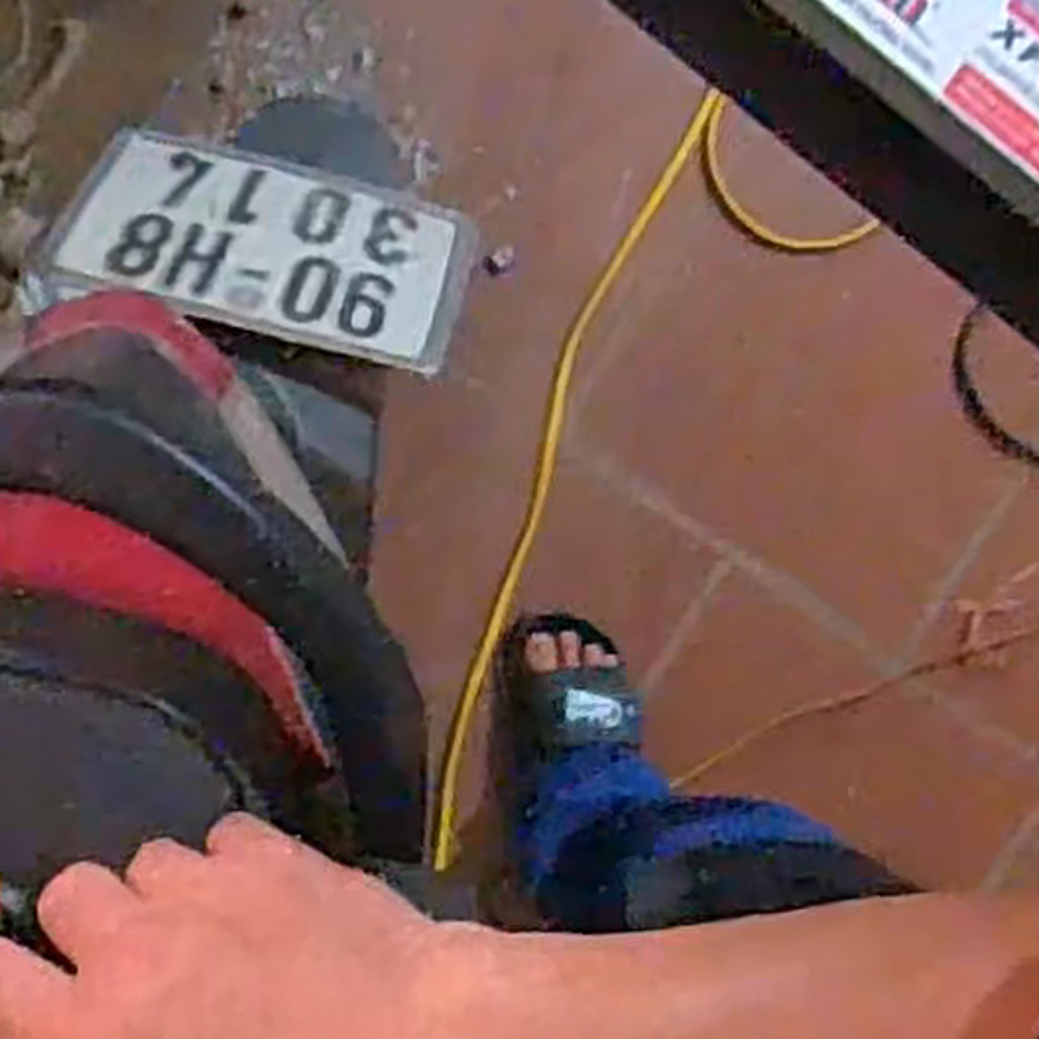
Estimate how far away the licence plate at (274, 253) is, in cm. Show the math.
Edge pixels: (47, 230), (464, 293)
Actual size ≈ 21.1 cm
Apparent size = √((464 - 47)² + (293 - 230)²) = 422 px
Focal length ≈ 1440 px
Distance = focal length × actual size / apparent size = 1440 × 21.1 / 422 = 72.0 cm
